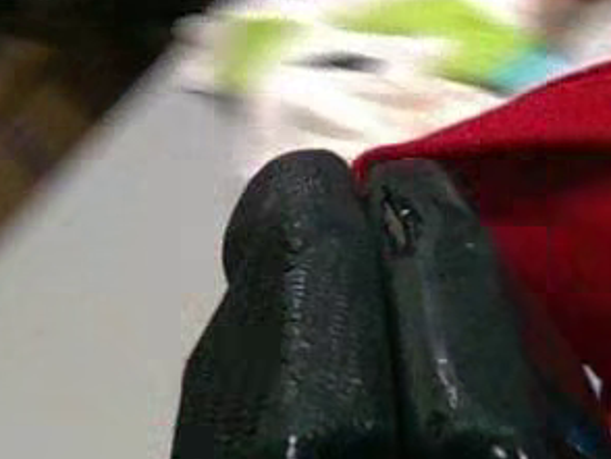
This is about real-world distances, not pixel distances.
The direct distance between the spot at pixel (319,192) and the spot at pixel (335,320) works out to 1.9 cm.
The spot at pixel (476,94) and the spot at pixel (306,117) are 8.1 cm apart.
Measured from the camera, the spot at pixel (306,117) is 37.2 cm away.
